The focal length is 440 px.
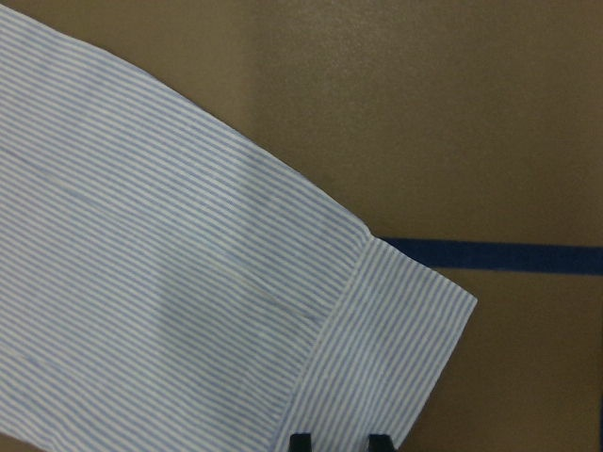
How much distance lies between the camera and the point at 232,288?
159 millimetres

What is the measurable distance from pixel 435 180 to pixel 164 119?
0.339 feet

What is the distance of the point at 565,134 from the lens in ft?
0.509

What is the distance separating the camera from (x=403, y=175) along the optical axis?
15.9 centimetres

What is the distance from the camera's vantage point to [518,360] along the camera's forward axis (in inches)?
6.03

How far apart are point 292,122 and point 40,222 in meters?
0.103

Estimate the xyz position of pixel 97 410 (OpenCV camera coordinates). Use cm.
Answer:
(-7.5, 6.7, 15.8)

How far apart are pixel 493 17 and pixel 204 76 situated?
0.355 feet

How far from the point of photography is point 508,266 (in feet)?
0.507

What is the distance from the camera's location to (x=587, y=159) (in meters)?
0.154

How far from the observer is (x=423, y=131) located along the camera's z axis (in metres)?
0.159

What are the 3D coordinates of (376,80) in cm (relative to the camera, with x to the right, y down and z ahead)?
(2.7, -5.3, 16.0)

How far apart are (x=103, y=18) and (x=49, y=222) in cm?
8.1

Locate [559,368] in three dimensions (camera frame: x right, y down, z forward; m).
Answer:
(0.090, 0.051, 0.152)

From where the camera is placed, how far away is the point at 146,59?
167mm

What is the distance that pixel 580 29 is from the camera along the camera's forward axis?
15.6cm

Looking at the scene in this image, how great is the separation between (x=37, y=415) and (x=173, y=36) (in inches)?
5.92

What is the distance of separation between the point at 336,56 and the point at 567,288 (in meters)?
0.117
